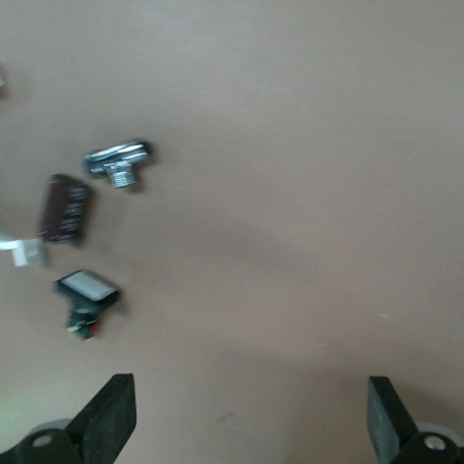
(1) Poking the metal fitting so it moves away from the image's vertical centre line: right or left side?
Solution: Right.
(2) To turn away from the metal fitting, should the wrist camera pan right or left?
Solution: Right.
